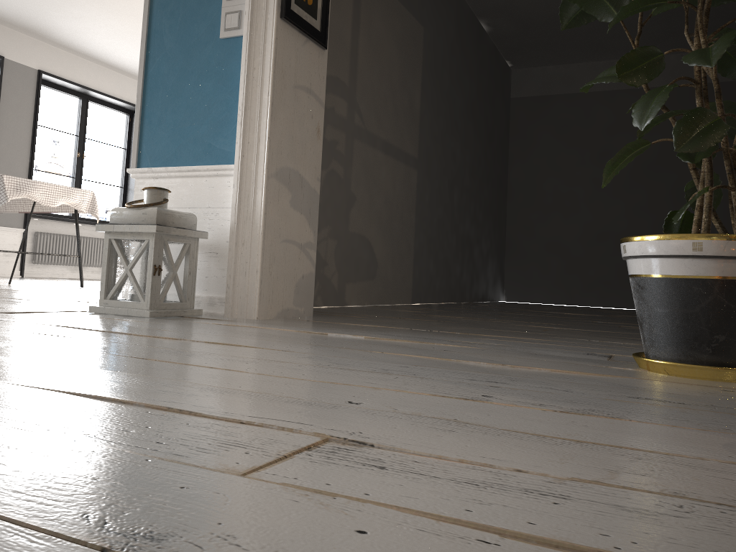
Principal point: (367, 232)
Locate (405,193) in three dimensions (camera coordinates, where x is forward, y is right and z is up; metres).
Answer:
(4.93, 0.29, 0.30)

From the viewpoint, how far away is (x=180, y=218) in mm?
2369

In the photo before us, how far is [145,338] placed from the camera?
1.56m

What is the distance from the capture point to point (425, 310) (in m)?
4.07

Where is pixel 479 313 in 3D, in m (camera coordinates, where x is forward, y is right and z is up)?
(3.93, 0.69, -0.50)

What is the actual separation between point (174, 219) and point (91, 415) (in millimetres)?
1694

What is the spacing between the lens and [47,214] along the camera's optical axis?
27.7 feet

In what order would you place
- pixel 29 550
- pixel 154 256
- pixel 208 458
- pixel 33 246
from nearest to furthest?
pixel 29 550 → pixel 208 458 → pixel 154 256 → pixel 33 246

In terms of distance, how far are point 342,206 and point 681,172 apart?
5.06 meters

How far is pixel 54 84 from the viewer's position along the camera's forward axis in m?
8.50

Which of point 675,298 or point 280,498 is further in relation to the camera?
point 675,298

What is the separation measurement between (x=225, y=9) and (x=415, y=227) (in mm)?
2837

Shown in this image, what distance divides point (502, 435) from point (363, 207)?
11.7 ft

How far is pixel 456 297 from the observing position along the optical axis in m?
6.19

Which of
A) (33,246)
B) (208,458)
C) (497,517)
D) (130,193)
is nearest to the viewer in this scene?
(497,517)

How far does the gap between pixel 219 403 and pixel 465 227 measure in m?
5.76

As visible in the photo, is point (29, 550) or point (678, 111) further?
point (678, 111)

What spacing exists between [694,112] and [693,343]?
48cm

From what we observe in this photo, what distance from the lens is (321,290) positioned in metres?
3.74

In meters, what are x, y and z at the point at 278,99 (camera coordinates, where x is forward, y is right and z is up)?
(2.49, -0.35, 0.52)

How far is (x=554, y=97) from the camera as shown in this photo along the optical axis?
26.2 feet

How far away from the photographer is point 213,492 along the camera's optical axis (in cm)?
48

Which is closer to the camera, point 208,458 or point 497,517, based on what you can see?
point 497,517
